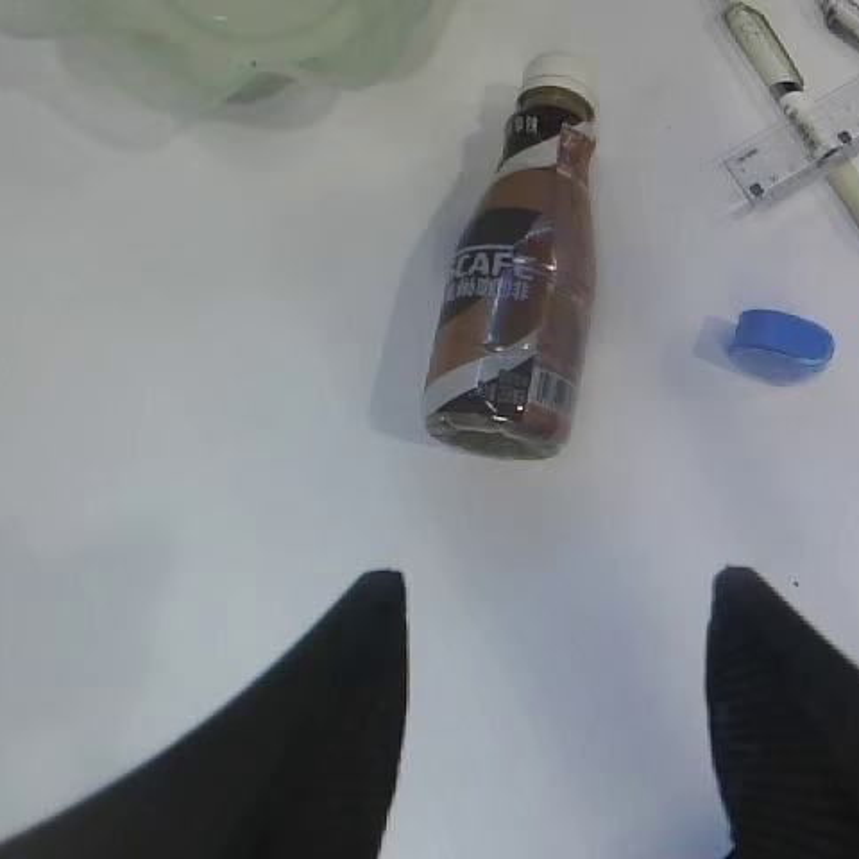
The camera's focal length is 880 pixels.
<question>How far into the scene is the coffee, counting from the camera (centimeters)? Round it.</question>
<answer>32</answer>
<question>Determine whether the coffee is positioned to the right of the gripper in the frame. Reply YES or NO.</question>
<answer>NO</answer>
